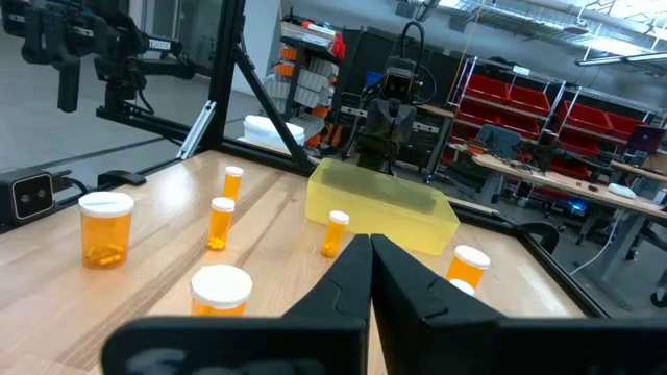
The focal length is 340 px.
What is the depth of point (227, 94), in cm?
74.2
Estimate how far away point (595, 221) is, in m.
3.569
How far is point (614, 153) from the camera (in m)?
3.582
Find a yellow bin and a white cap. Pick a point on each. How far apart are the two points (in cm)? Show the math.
Yellow bin: at (394, 207), depth ≈ 53.0 cm
White cap: at (221, 282), depth ≈ 25.8 cm
Offset in the image plane ≈ 18.5 cm
Depth offset = 53.0 - 25.8 = 27.2 cm
Distance = sqrt(offset in the image plane^2 + depth offset^2) = sqrt(18.5^2 + 27.2^2) = 32.9 cm
